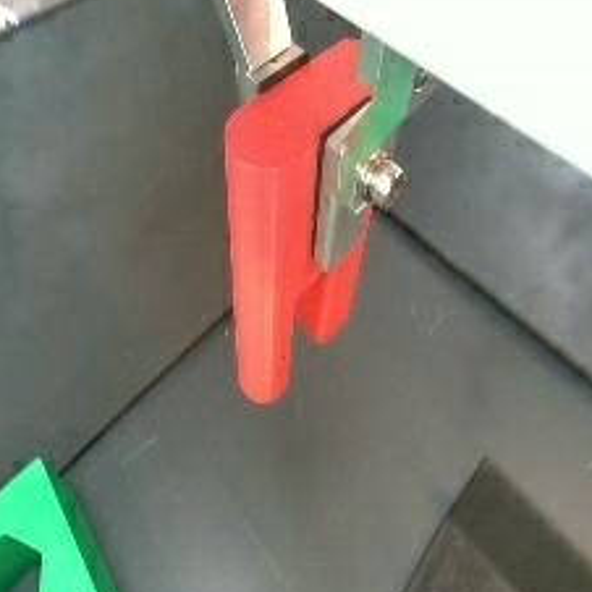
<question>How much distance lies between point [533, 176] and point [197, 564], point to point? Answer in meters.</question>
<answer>0.348 meters</answer>
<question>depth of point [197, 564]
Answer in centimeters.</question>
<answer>27.1 centimeters</answer>
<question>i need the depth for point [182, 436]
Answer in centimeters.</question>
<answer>31.2 centimeters</answer>
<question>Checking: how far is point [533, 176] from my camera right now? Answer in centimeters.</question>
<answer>35.1 centimeters</answer>
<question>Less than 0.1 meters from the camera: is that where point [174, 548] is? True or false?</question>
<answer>false</answer>
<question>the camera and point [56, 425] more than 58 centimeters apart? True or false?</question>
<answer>false</answer>
